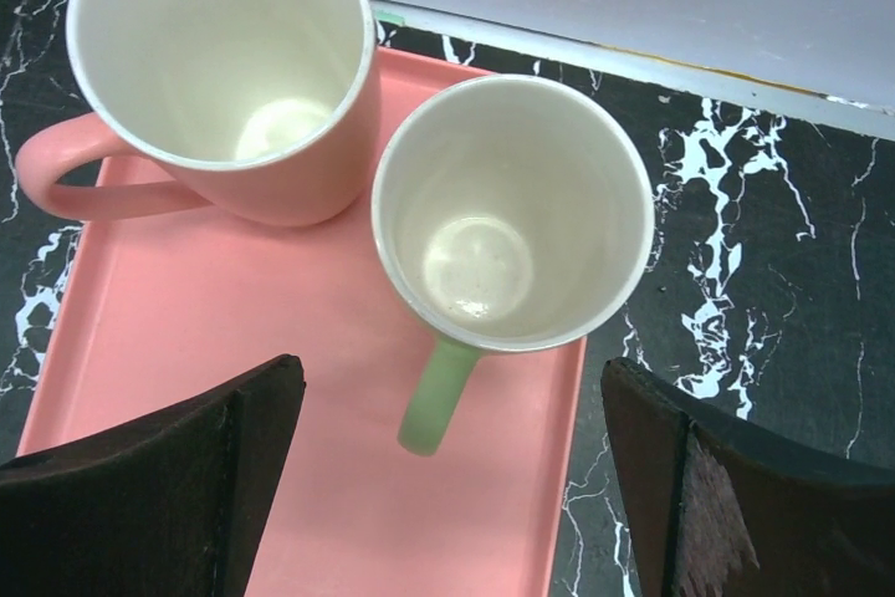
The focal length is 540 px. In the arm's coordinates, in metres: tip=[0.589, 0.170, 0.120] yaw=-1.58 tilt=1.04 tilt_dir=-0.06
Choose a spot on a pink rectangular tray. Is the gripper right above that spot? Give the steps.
Pink rectangular tray: at (206, 292)
Going straight down, the gripper lands at: (447, 369)
Offset right in the image: about -0.102 m
Offset up in the image: about 0.038 m
Image right, in the arm's axes = (cos(yaw), sin(yaw)) = (cos(-1.58), sin(-1.58)) = (-0.009, -1.000)
Image up, in the arm's axes = (-sin(yaw), cos(yaw)) = (1.000, -0.009)
Move = offset right * image right + offset up * image up = -0.102 * (-0.009, -1.000) + 0.038 * (1.000, -0.009) = (0.039, 0.102) m
New position = tip + move = (0.589, 0.170) + (0.039, 0.102) = (0.628, 0.272) m
Length of the move = sqrt(0.039^2 + 0.102^2) = 0.109 m
Lined up (within 0.02 m)? 0.109 >= 0.02, so no
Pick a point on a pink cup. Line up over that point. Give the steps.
Pink cup: at (233, 86)
Going straight down, the gripper lands at: (447, 369)
Offset right in the image: about -0.081 m
Offset up in the image: about 0.110 m
Image right, in the arm's axes = (cos(yaw), sin(yaw)) = (cos(-1.58), sin(-1.58)) = (-0.009, -1.000)
Image up, in the arm's axes = (-sin(yaw), cos(yaw)) = (1.000, -0.009)
Move = offset right * image right + offset up * image up = -0.081 * (-0.009, -1.000) + 0.110 * (1.000, -0.009) = (0.111, 0.080) m
New position = tip + move = (0.589, 0.170) + (0.111, 0.080) = (0.700, 0.250) m
Length of the move = sqrt(0.111^2 + 0.080^2) = 0.137 m
Already lined up (within 0.02 m)? 0.137 >= 0.02, so no
